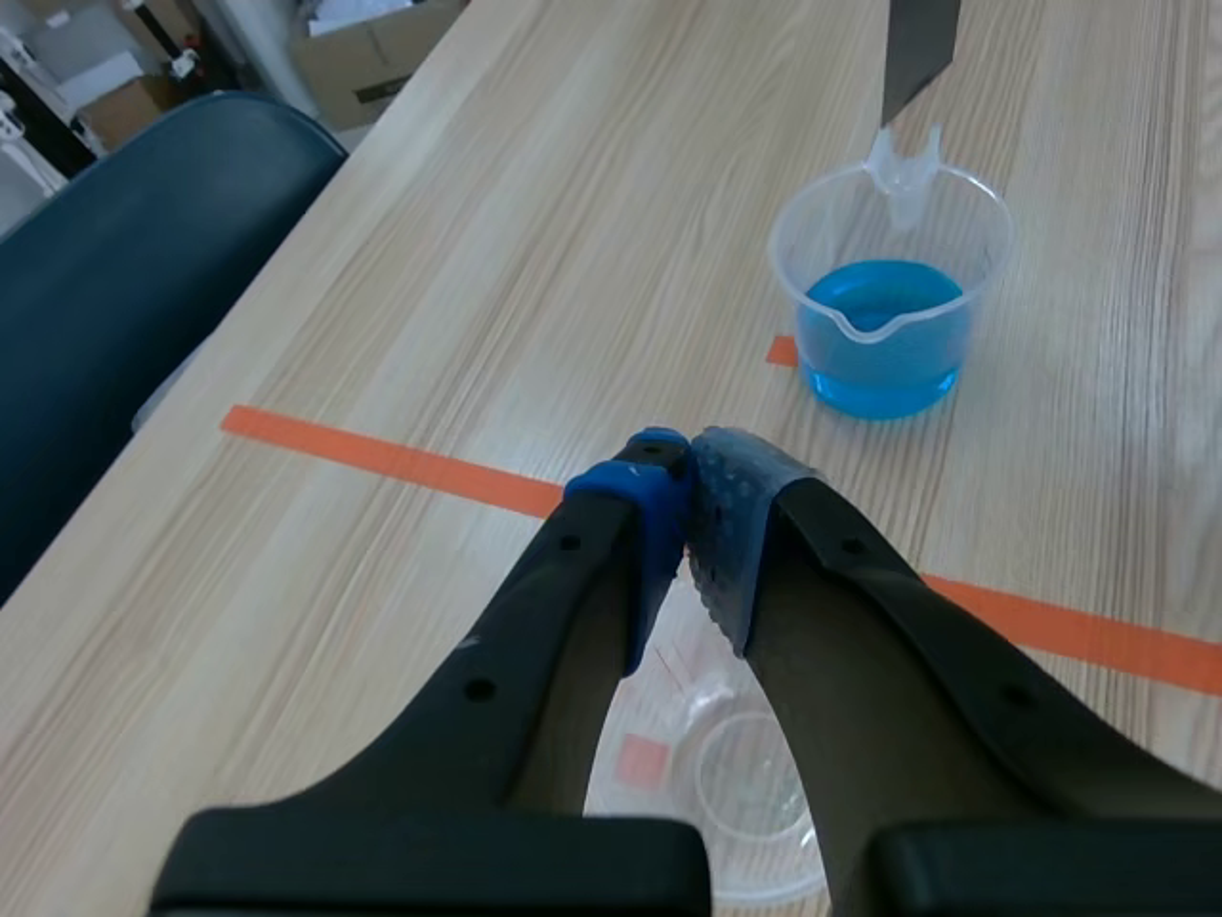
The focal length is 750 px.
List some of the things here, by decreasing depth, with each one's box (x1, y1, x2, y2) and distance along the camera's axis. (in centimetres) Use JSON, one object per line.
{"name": "cardboard box", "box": [290, 0, 464, 130], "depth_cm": 203.6}
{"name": "cardboard box", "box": [80, 76, 181, 151], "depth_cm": 183.3}
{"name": "dark blue chair", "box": [0, 94, 346, 602], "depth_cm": 53.7}
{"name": "orange tape strip", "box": [766, 336, 798, 369], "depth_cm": 39.4}
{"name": "clear plastic beaker", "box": [769, 128, 1014, 418], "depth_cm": 36.2}
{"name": "orange tape strip", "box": [221, 405, 1222, 695], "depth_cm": 28.1}

